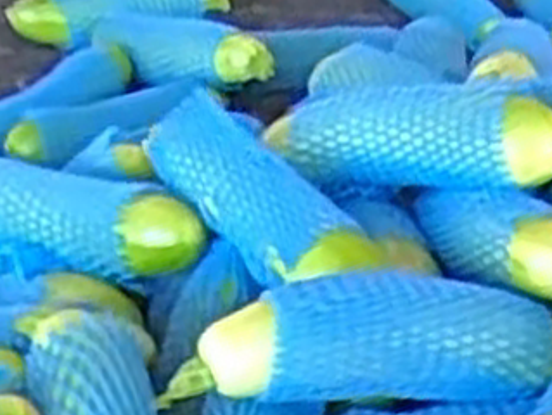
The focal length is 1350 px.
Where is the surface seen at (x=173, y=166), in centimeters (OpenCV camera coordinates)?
(-6.8, -2.7, 91.8)

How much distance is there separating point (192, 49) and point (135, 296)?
47.6 centimetres

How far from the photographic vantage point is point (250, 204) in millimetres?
876

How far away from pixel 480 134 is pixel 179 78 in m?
0.509

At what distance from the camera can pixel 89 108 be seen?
1.244 meters

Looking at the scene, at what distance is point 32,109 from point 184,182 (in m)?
0.368

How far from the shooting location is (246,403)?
29.80 inches

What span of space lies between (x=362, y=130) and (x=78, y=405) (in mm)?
302

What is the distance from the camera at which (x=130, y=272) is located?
2.997 ft

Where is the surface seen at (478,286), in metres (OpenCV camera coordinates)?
(0.121, 0.047, 0.802)

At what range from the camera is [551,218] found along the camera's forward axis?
32.54 inches

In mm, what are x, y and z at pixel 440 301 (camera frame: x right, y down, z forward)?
(95, 55, 775)

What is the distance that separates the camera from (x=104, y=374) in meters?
0.753

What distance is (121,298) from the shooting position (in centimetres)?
90.9

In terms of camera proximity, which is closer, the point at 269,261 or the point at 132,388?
the point at 132,388

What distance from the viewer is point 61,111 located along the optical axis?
1.226 m

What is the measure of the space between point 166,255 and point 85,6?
1.969 ft

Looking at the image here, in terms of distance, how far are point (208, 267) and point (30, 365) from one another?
15.5 cm

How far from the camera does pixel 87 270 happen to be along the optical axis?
36.32 inches
